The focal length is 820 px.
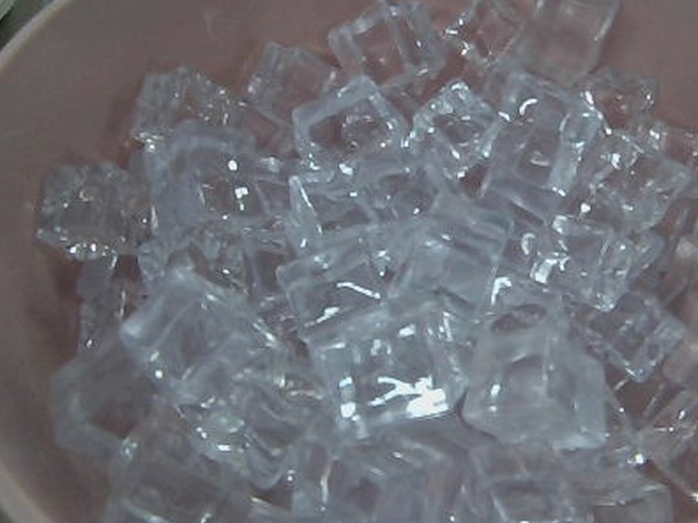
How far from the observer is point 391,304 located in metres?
0.184

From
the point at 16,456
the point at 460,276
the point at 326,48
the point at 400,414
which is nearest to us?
the point at 16,456

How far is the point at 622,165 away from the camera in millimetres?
212

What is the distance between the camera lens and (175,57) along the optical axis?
22.3 cm

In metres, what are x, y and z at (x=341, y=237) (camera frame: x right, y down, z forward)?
(-0.002, -0.006, 0.196)

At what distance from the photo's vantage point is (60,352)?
186 mm

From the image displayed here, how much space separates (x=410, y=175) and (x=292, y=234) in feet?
0.119

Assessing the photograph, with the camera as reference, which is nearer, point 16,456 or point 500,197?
point 16,456

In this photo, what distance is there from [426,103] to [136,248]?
8.6 cm

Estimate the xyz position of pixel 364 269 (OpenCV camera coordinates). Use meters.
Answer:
(0.004, 0.002, 0.192)

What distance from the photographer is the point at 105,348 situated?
0.176 m

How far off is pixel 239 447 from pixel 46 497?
0.128ft

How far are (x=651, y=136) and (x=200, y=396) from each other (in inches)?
5.48

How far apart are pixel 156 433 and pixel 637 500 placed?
10.1 cm

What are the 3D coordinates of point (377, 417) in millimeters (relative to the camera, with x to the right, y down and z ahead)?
(6, 32, 170)

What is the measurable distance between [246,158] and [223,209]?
16 mm

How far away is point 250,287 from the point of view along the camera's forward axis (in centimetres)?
19.0

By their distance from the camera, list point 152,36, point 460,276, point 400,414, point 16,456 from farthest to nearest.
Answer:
point 152,36 → point 460,276 → point 400,414 → point 16,456

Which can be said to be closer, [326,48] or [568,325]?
[568,325]

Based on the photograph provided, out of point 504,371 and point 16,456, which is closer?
point 16,456

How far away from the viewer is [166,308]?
0.584 ft

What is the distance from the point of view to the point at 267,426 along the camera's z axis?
16.9cm

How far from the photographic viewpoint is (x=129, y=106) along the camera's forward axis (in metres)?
0.215
